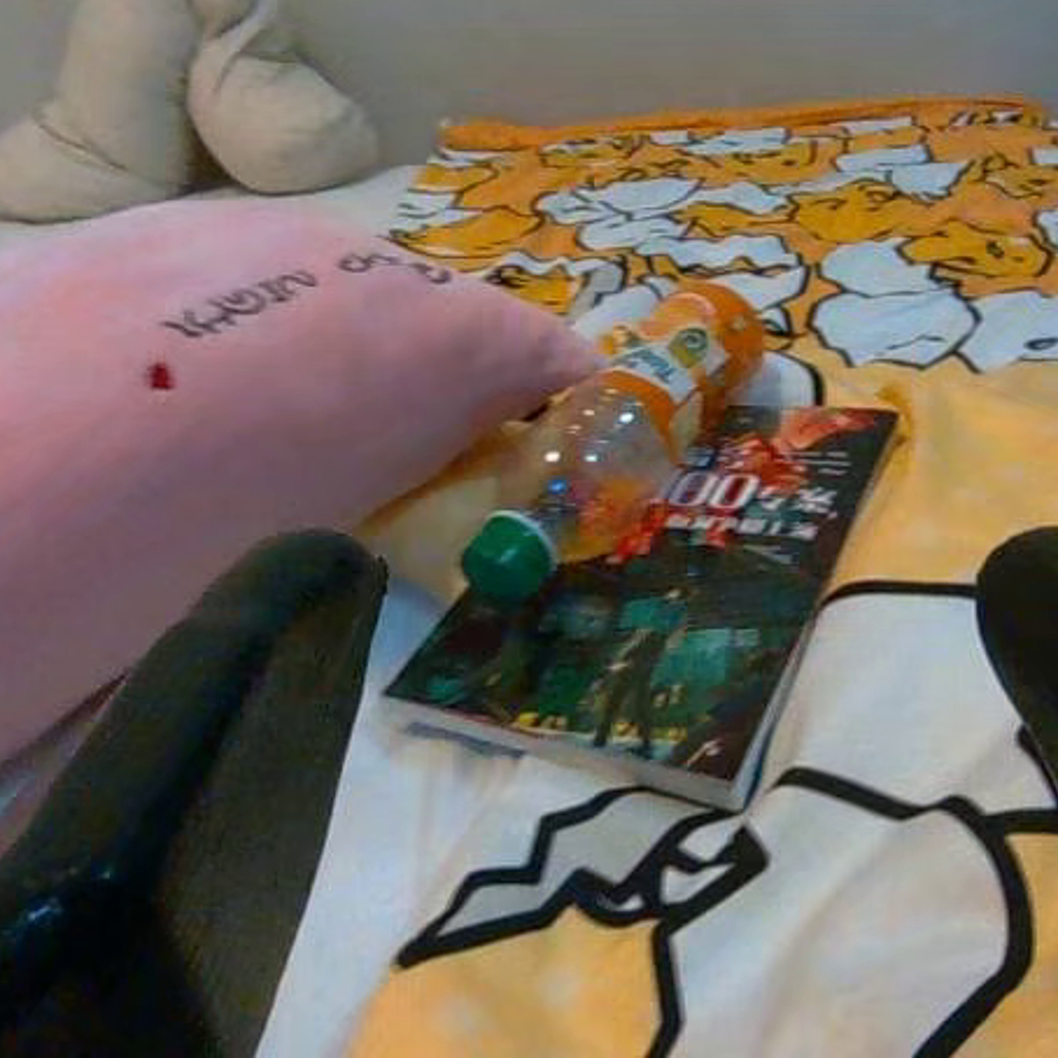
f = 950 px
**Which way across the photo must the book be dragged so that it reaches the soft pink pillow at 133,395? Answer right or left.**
Left.

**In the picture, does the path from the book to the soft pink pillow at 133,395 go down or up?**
Up.

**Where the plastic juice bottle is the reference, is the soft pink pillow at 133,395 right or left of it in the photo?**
Left.

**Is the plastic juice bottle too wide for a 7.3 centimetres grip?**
No.

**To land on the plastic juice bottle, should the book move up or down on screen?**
Up.

